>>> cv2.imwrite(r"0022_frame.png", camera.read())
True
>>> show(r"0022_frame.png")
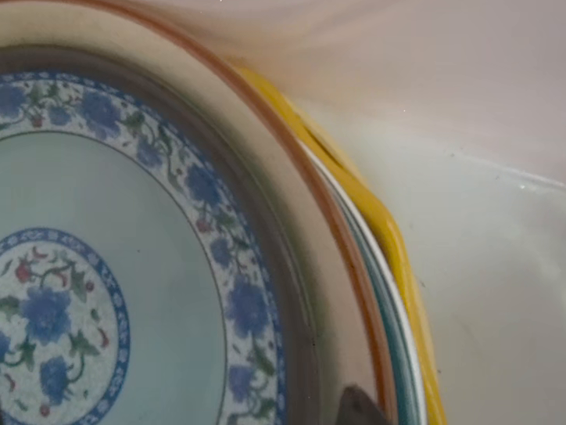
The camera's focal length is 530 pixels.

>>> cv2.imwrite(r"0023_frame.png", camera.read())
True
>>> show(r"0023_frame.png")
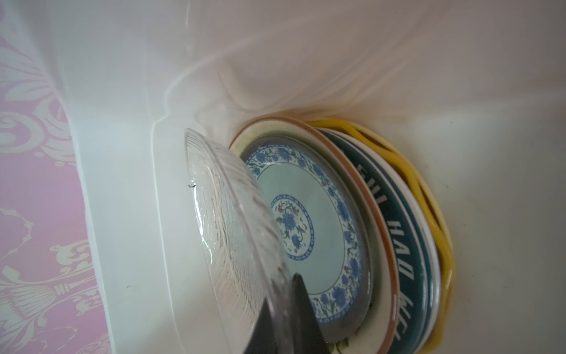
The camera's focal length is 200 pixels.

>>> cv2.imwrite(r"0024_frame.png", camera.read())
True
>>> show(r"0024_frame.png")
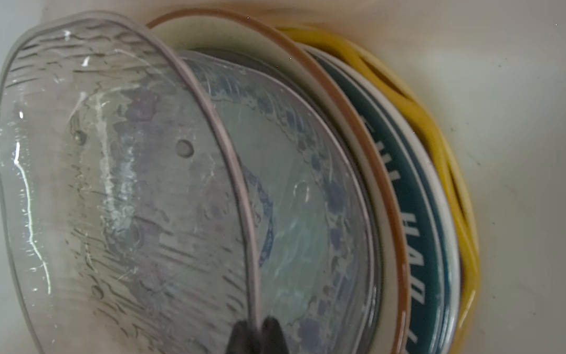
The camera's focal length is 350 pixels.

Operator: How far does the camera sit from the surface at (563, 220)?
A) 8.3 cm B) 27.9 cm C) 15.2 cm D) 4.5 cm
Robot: C) 15.2 cm
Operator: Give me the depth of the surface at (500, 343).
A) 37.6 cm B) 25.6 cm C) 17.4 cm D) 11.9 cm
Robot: C) 17.4 cm
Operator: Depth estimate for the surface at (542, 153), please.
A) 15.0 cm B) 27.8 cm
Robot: A) 15.0 cm
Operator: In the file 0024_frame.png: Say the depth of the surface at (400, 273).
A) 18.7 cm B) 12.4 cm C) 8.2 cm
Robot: B) 12.4 cm
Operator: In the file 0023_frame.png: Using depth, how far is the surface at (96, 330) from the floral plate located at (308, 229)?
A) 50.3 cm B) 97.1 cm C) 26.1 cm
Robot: A) 50.3 cm
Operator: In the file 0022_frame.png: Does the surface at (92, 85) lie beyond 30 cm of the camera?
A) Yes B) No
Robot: B) No
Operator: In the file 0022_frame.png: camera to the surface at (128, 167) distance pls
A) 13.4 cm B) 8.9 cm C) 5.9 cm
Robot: A) 13.4 cm
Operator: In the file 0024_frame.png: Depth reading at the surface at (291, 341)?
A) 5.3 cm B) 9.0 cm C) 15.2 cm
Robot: C) 15.2 cm
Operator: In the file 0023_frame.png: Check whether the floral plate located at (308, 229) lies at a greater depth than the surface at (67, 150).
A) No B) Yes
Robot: A) No
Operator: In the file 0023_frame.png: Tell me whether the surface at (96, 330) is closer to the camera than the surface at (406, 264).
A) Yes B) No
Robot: B) No
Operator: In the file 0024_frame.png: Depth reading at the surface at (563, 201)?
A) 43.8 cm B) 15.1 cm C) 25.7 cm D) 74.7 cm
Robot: B) 15.1 cm
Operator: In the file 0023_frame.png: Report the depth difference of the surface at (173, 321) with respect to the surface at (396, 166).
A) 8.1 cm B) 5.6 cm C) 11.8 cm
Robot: A) 8.1 cm
